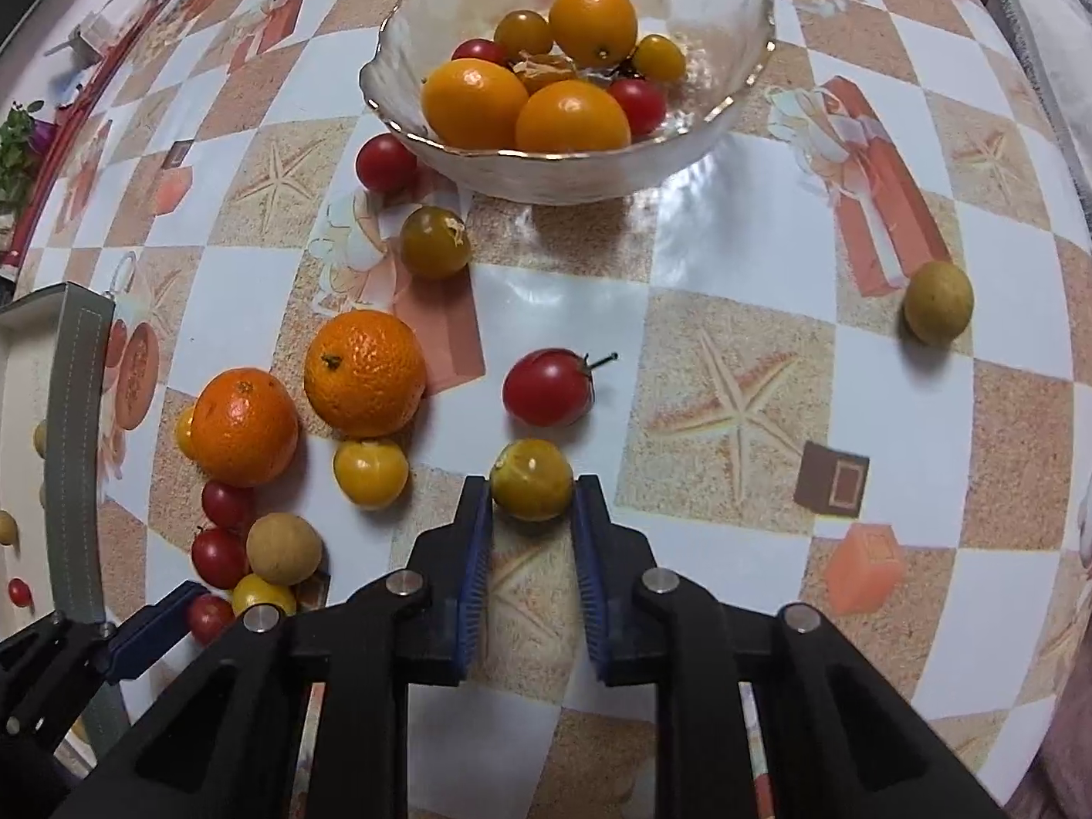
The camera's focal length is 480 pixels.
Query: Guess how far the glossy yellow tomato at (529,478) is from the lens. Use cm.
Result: 11.5
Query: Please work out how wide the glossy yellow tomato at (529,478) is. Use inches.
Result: 0.8
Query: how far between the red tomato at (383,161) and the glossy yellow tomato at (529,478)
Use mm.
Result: 114
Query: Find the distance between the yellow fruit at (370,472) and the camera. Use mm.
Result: 123
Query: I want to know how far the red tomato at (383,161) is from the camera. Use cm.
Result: 14.5
